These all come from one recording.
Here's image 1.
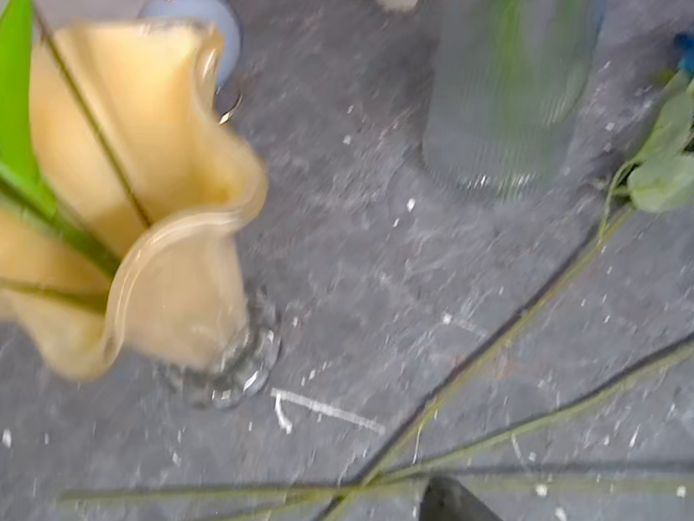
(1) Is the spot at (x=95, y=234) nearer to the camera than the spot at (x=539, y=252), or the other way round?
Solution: The spot at (x=95, y=234).
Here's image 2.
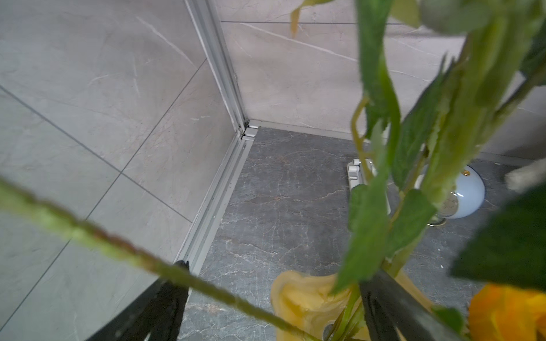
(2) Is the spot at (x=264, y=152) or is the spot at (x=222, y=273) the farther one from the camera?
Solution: The spot at (x=264, y=152).
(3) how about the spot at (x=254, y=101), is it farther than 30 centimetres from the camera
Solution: Yes.
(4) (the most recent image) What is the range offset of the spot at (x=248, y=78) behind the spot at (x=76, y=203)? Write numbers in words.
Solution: Twenty-one centimetres.
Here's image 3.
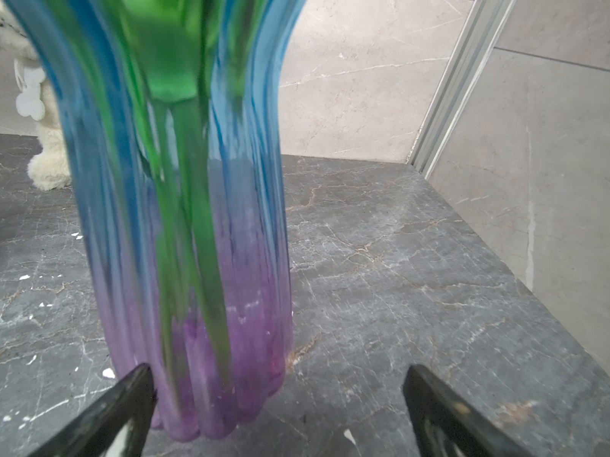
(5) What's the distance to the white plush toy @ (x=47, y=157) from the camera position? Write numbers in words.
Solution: Twenty-six centimetres.
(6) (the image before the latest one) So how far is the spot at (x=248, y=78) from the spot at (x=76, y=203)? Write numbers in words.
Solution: Thirty-seven centimetres.
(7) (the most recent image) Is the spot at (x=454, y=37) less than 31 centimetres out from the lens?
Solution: No.
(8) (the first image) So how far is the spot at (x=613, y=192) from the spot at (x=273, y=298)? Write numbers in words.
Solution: Twenty-two centimetres.
